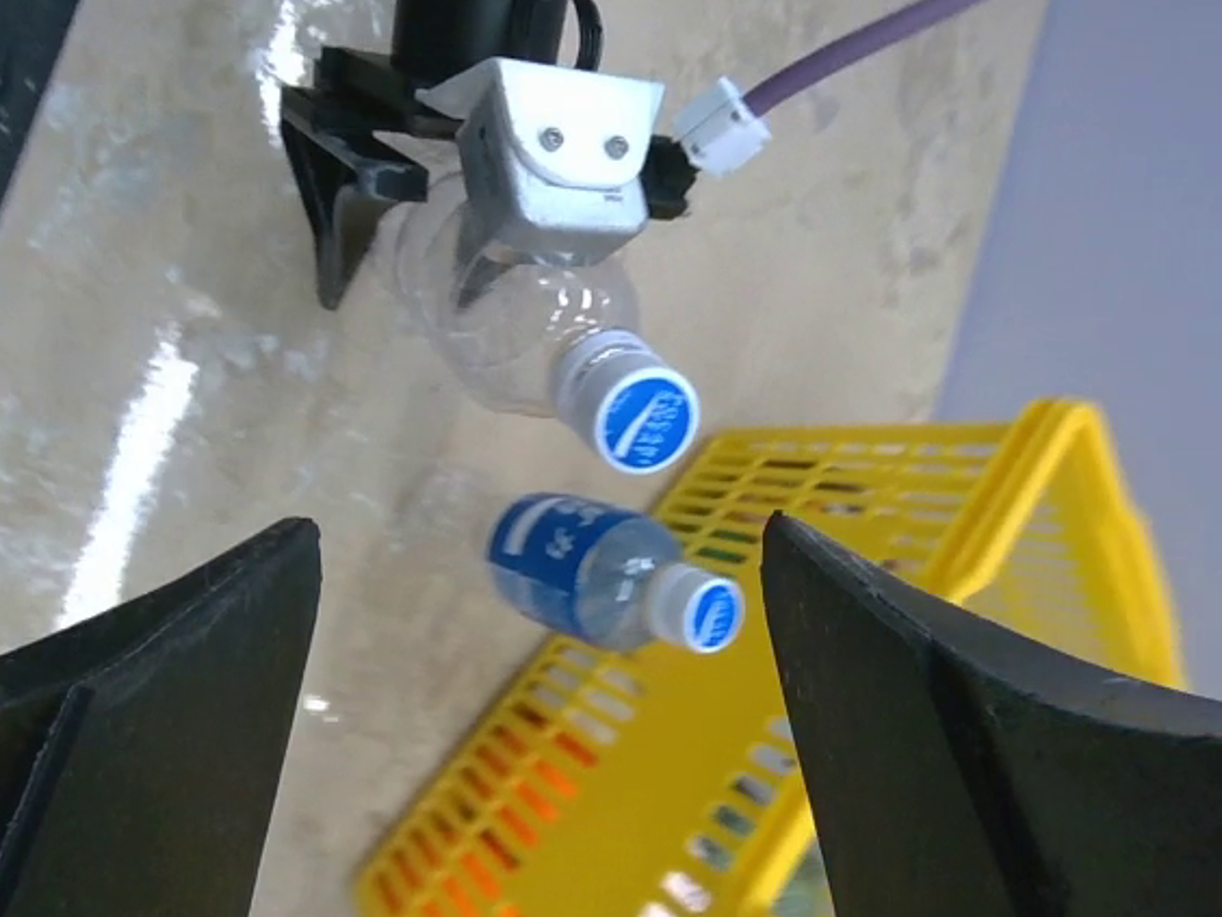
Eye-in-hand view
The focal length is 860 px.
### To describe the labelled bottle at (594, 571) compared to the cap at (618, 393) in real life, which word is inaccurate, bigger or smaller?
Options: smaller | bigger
smaller

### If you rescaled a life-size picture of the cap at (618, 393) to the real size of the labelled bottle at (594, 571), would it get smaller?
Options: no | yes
no

